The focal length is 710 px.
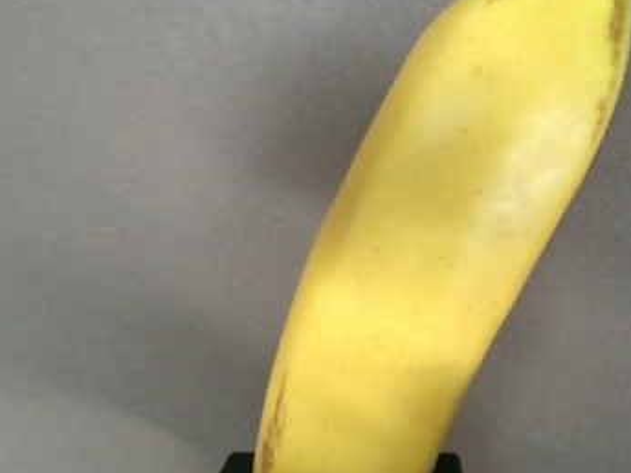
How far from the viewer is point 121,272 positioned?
17.9cm

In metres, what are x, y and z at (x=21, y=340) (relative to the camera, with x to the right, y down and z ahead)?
(-0.075, 0.027, 0.190)

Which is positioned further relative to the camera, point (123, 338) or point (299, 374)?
point (123, 338)

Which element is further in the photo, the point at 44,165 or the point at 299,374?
the point at 44,165

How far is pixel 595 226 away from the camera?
0.153m

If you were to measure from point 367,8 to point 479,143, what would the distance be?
5.4 cm

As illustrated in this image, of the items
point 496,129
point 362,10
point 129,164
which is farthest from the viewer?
point 129,164

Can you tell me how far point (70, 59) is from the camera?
0.166 m

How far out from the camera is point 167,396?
187mm

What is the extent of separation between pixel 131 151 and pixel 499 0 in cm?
9.4

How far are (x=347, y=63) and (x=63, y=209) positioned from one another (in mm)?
78

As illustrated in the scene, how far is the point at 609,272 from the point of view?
0.155 m

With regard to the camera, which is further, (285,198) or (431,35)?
(285,198)

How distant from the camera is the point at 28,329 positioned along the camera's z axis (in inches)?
7.44

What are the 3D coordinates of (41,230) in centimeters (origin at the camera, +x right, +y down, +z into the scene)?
(-6.6, -0.1, 18.0)

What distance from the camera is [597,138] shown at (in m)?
0.112

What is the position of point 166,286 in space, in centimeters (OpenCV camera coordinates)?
(-3.6, 1.2, 17.8)

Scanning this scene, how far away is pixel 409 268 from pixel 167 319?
84 mm

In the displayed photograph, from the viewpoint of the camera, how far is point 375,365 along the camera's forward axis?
4.79 inches

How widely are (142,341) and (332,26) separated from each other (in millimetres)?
91

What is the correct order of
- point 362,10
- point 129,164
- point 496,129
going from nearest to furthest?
point 496,129 → point 362,10 → point 129,164

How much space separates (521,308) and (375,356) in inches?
2.17

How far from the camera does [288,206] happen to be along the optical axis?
6.52 inches
